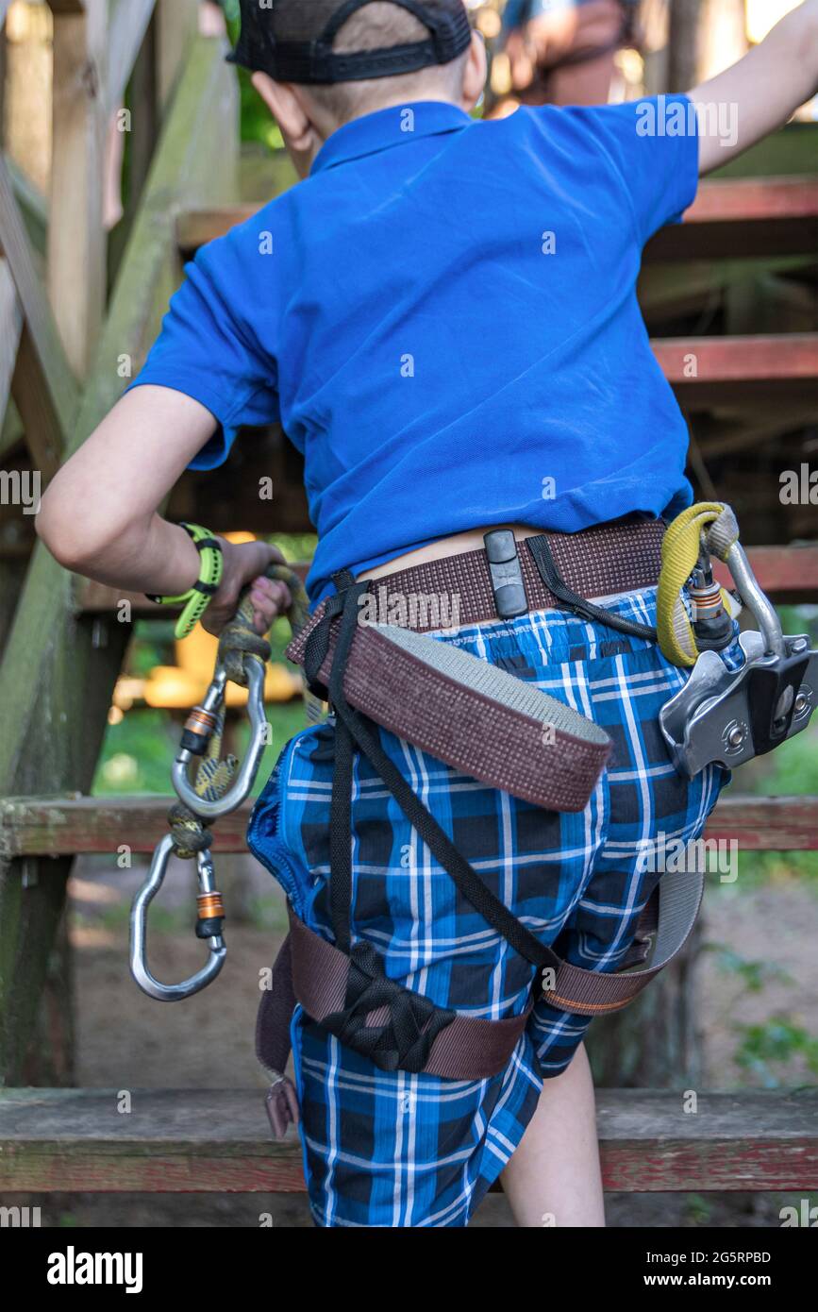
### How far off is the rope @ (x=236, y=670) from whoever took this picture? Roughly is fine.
134 cm

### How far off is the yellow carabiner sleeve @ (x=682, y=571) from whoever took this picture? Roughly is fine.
115 cm

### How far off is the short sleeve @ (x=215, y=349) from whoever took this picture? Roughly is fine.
124 cm

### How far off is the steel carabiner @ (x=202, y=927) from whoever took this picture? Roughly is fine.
130 cm

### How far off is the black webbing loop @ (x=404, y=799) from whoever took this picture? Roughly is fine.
117 cm

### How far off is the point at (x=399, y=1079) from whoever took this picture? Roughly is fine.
118 cm

